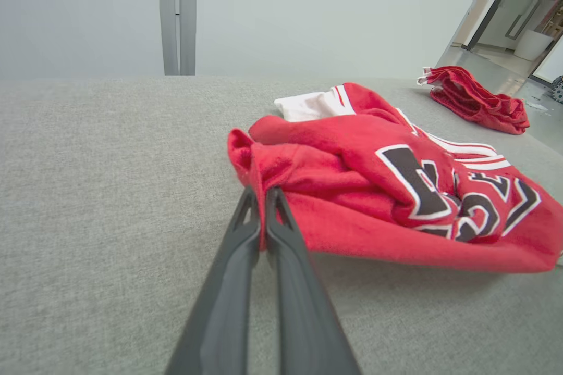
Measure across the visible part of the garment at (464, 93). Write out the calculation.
True span ≈ 19.5 cm
Opposite edges: (423, 71), (526, 127)
Apparent span = sqrt((526 - 423)^2 + (127 - 71)^2) = 117 px
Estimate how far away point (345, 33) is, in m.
0.75
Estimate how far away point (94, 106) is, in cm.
25.1
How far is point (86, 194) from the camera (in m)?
0.17
